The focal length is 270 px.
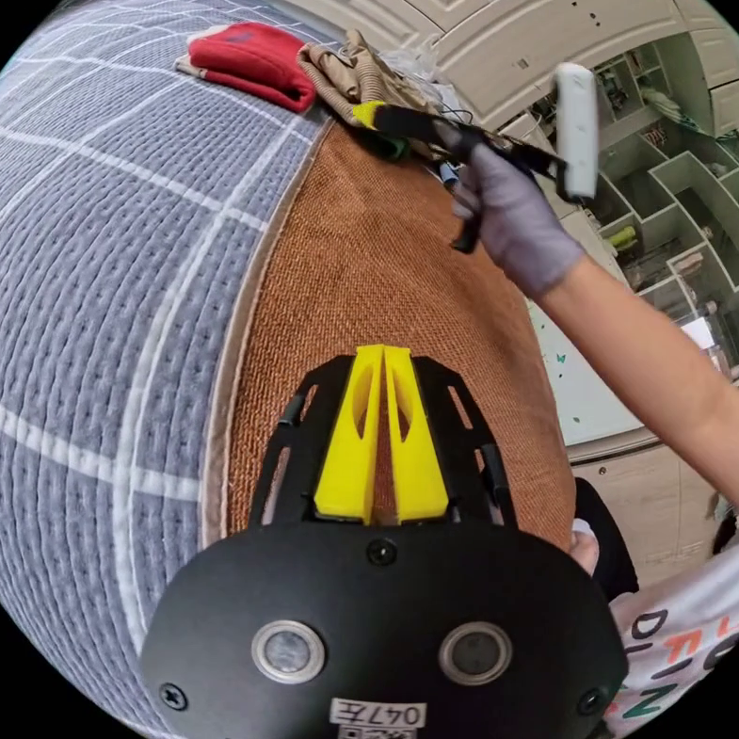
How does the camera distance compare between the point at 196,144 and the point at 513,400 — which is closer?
the point at 196,144

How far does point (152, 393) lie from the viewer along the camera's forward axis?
187 millimetres

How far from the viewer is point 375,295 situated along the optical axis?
0.392 metres

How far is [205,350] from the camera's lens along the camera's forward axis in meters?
0.231

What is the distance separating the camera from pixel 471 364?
0.462 metres

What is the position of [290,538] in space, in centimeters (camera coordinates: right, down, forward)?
(-1.9, 3.9, 5.3)

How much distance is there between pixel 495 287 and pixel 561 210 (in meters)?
2.602

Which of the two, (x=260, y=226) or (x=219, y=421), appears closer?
(x=219, y=421)

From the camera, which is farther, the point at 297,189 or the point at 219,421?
the point at 297,189

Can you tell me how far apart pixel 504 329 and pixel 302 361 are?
56.7cm

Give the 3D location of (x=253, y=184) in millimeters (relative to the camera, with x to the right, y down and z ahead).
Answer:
(-181, -275, 321)

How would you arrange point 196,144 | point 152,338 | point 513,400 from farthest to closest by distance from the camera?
point 513,400, point 196,144, point 152,338

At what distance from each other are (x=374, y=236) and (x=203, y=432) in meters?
0.411

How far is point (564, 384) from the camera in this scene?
6.419 feet

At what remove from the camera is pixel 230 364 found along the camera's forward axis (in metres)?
0.242

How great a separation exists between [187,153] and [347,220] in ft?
0.961

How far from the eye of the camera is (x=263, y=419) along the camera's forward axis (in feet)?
0.822

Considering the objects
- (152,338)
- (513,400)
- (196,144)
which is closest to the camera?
(152,338)

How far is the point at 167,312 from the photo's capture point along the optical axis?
0.211 metres

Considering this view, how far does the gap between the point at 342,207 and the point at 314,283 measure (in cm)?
20.0

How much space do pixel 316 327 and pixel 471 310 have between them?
381 mm

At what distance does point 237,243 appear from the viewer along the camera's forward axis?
28.3 centimetres

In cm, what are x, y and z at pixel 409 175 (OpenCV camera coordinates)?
(11.6, -57.9, 65.8)
